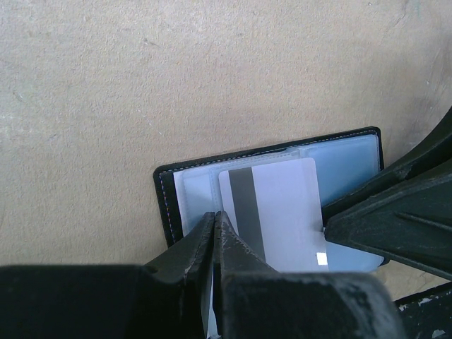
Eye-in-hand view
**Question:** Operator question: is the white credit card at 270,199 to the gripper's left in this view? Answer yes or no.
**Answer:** no

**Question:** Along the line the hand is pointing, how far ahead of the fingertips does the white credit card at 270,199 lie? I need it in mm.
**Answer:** roughly 16 mm

